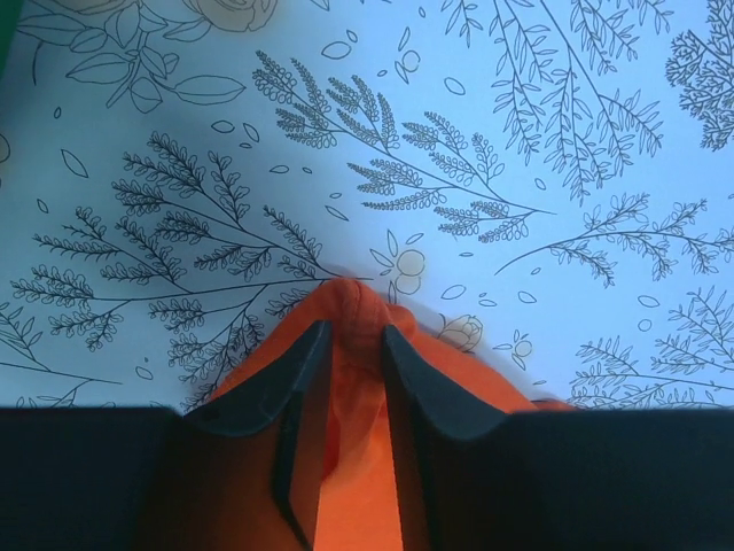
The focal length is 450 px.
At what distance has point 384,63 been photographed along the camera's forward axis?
0.140 meters

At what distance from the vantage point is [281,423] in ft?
0.240

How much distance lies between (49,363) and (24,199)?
59 mm

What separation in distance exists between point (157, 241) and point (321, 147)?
6.3cm

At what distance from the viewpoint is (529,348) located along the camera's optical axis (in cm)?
18.7

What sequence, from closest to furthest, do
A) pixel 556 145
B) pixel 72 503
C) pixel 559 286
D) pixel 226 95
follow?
pixel 72 503, pixel 226 95, pixel 556 145, pixel 559 286

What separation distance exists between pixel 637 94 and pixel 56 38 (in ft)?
0.605

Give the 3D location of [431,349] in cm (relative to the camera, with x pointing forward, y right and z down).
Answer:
(17.2, 2.8, 2.7)

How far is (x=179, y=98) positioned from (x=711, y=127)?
0.608 ft

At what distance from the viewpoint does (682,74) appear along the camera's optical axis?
154mm

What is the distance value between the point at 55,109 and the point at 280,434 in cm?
12.4

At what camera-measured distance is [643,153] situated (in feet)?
0.533

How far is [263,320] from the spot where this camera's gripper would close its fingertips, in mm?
37

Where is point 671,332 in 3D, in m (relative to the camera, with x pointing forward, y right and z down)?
(0.194, 0.137, 0.023)

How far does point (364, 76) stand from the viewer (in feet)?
0.460

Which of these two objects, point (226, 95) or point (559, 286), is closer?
point (226, 95)

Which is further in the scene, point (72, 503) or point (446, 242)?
point (446, 242)

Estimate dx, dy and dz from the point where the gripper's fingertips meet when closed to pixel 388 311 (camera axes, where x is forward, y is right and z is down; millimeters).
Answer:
(12, 12, -7)

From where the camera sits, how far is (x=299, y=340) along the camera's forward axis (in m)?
0.125

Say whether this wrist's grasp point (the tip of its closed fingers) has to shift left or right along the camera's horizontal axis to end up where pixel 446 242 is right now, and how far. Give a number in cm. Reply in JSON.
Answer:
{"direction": "right", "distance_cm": 3.4}

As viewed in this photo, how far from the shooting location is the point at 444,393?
0.088m

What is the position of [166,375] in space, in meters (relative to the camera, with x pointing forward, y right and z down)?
(0.168, -0.072, 0.036)

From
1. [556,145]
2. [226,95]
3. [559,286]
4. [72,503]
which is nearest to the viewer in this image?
[72,503]

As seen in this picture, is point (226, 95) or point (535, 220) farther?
point (535, 220)

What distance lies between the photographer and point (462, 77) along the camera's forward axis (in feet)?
0.474

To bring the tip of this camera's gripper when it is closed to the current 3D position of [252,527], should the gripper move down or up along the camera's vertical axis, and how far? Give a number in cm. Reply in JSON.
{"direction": "down", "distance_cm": 1.7}
